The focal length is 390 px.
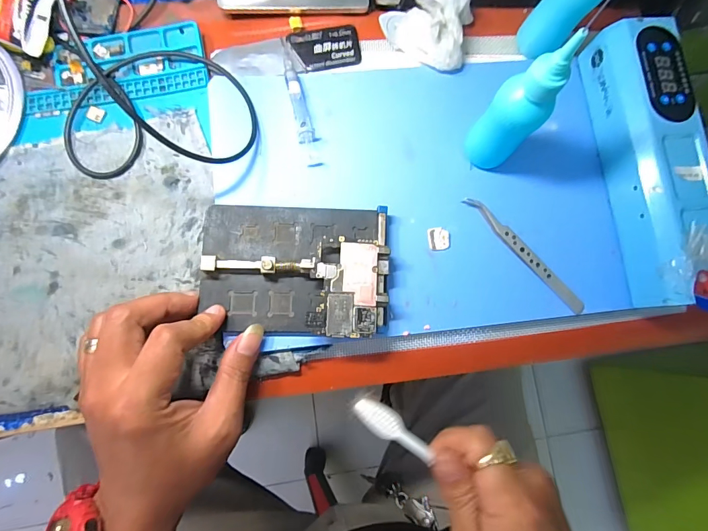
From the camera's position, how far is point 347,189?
0.981 feet

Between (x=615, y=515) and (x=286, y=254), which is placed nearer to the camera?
(x=286, y=254)

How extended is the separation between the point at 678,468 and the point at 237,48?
110.5 centimetres

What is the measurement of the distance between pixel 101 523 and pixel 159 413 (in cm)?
8.4

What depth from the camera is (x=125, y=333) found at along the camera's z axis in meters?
0.228

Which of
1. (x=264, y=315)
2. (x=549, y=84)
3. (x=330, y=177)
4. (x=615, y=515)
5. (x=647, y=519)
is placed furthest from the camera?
(x=615, y=515)

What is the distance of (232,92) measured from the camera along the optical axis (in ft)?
0.991

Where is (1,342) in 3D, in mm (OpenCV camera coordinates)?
(-242, 53, 271)

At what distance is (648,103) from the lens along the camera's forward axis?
0.277 m

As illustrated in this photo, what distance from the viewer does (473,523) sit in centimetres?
22.2

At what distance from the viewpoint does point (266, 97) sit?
305mm

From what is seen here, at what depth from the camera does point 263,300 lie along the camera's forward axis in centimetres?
27.3

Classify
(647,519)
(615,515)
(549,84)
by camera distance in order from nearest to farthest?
(549,84), (647,519), (615,515)

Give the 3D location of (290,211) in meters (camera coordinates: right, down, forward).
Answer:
(-0.046, -0.039, 0.285)

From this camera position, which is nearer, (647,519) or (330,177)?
(330,177)

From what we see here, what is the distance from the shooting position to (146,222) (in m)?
0.289

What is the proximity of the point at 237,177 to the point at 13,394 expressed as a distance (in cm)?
20.8

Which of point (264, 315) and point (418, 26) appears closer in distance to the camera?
point (264, 315)

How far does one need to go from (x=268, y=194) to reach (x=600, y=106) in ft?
0.867

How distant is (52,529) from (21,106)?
0.293 meters

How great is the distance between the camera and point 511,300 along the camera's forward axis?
0.291m

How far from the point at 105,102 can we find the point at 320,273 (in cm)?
21.7

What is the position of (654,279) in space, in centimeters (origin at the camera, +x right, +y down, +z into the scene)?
(20.7, 1.0, 27.3)
